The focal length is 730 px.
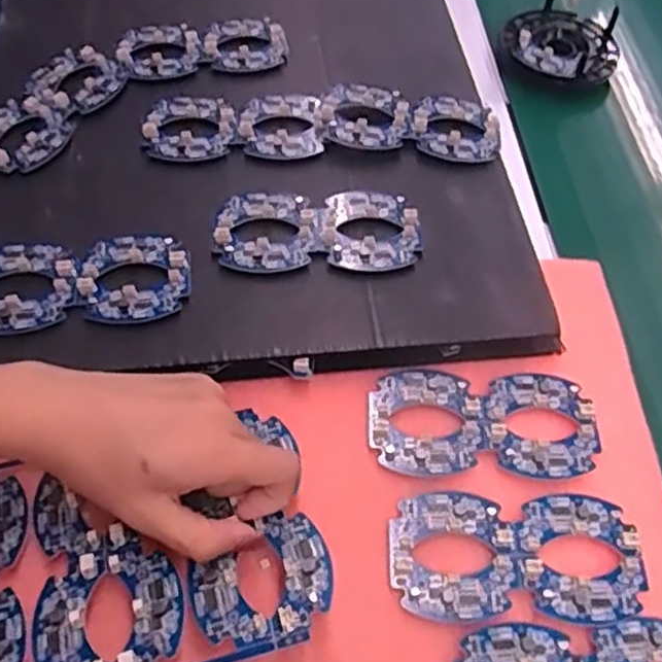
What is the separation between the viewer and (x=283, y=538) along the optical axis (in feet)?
1.166

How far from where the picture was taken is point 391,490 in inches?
15.36

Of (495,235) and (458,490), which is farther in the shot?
(495,235)

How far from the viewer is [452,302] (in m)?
0.441

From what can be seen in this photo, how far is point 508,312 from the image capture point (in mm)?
437

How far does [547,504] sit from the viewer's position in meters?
0.383

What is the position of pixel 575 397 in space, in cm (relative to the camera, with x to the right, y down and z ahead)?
(14.2, 3.9, 41.9)

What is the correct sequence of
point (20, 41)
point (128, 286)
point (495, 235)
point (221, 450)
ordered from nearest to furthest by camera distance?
1. point (221, 450)
2. point (128, 286)
3. point (495, 235)
4. point (20, 41)

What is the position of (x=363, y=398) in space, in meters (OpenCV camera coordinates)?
(0.019, 0.039, 0.421)

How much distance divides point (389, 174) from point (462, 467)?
212 mm

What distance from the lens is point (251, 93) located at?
54.4 centimetres

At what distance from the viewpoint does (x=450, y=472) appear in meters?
0.395

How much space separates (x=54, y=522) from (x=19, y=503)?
2.4 cm

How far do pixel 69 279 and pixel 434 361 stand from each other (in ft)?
0.719

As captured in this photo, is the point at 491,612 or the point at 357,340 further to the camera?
the point at 357,340

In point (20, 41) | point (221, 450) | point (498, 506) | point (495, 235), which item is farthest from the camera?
point (20, 41)

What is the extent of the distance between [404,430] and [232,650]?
14.9 cm

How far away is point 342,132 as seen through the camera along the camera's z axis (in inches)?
19.98

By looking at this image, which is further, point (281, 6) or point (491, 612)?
point (281, 6)

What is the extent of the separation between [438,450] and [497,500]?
42 mm

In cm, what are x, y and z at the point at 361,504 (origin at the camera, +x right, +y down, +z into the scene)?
(1.7, 9.3, 38.5)

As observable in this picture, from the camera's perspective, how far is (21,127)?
512 millimetres

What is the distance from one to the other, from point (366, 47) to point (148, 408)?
1.262 feet
